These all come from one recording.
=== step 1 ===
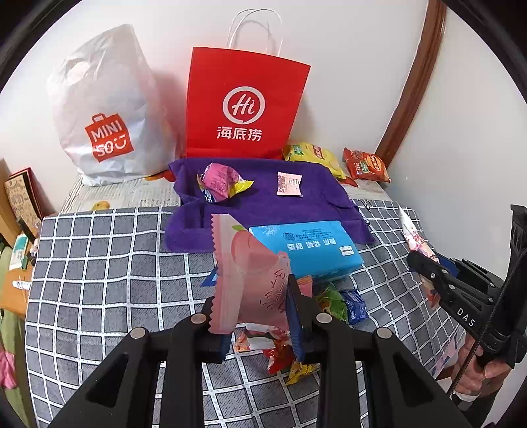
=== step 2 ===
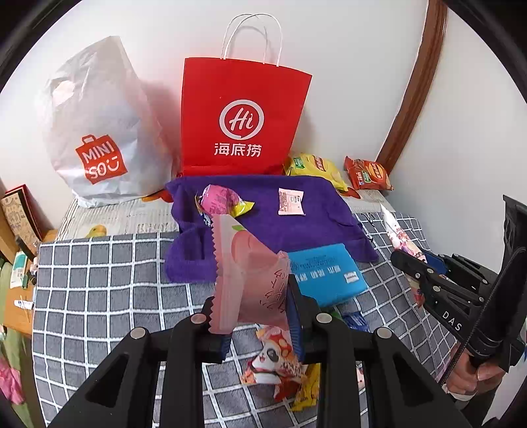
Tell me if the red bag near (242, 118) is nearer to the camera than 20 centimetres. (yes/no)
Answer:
no
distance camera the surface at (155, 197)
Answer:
The camera is separated from the surface at (155, 197) by 37.5 centimetres.
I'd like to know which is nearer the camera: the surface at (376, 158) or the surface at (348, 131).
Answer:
Between the surface at (376, 158) and the surface at (348, 131), the one closer to the camera is the surface at (348, 131).
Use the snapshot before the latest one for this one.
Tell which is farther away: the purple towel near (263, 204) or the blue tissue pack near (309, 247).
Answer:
Depth comparison of the purple towel near (263, 204) and the blue tissue pack near (309, 247): the farther is the purple towel.
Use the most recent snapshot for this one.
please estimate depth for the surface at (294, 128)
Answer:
The range from the camera to the surface at (294, 128) is 37.1 centimetres.
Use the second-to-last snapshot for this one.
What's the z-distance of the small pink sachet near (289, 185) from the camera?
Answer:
Measured from the camera, the small pink sachet near (289, 185) is 41.8 centimetres away.
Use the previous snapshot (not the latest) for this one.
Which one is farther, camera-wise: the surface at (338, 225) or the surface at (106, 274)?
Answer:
Between the surface at (338, 225) and the surface at (106, 274), the more distant from the lens is the surface at (338, 225).
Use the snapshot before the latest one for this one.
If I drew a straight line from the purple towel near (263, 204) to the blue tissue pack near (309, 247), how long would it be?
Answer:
A string stretched from the purple towel near (263, 204) to the blue tissue pack near (309, 247) would measure 15.1 centimetres.
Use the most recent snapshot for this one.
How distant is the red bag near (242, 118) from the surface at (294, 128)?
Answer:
The estimated distance from the red bag near (242, 118) to the surface at (294, 128) is 10.9 centimetres.
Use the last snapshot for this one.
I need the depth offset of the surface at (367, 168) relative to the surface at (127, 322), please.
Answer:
Subtracting the depth of the surface at (127, 322) from that of the surface at (367, 168) gives 38.5 centimetres.
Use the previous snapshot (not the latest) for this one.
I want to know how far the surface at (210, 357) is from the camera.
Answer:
The camera sees the surface at (210, 357) at a depth of 6.4 centimetres.
